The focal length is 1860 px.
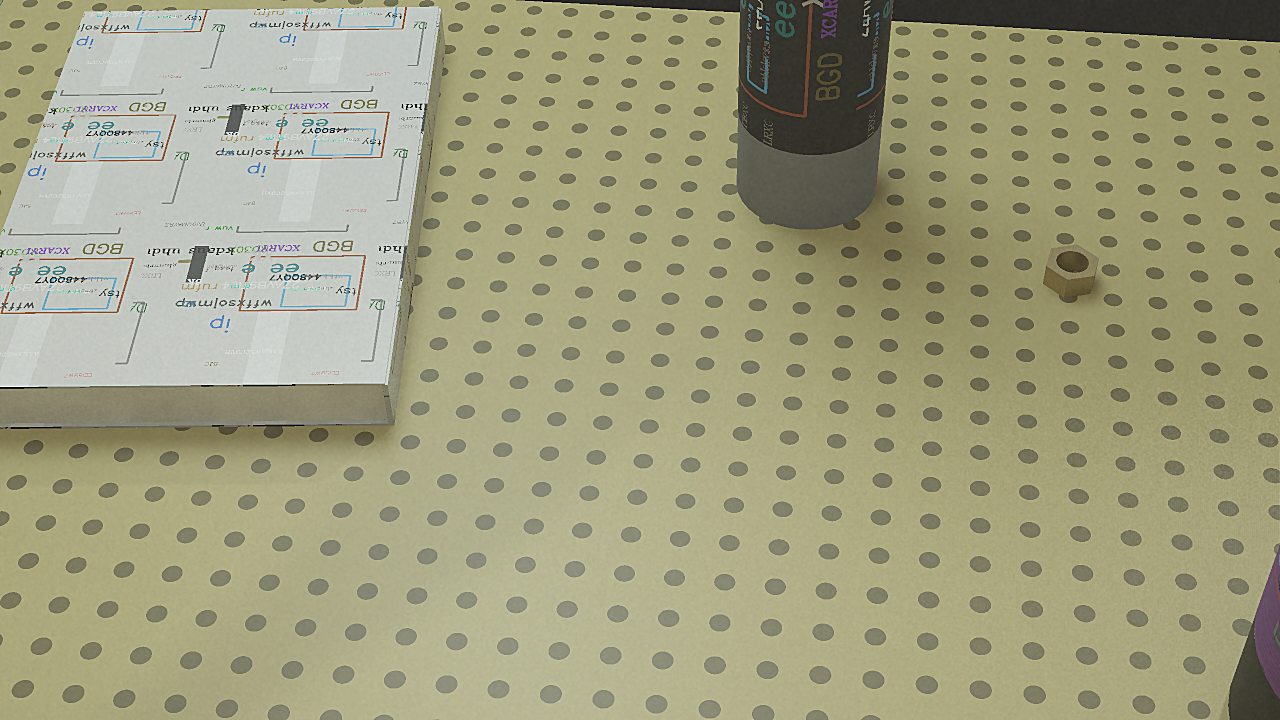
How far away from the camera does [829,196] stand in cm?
76.5

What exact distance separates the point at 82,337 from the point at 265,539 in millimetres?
115

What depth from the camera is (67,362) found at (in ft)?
2.291

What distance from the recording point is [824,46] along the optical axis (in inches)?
27.99

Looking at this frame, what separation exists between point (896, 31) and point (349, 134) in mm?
265

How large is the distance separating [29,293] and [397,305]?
145mm

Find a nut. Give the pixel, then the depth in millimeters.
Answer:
(1073, 262), 753 millimeters

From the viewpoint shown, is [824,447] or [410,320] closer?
[824,447]

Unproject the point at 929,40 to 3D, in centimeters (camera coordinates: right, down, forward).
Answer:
(13.6, -15.0, 87.0)

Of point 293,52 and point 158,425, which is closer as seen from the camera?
point 158,425

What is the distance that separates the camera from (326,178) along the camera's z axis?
30.38 inches

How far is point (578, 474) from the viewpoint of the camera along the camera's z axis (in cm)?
68.4

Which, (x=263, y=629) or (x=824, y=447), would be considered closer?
(x=263, y=629)

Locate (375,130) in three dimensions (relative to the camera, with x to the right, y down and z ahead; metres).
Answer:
(-0.113, -0.098, 0.794)

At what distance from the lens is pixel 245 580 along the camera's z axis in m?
0.652

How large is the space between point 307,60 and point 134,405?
0.670 feet

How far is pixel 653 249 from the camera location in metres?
0.771

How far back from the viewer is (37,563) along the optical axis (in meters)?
0.660
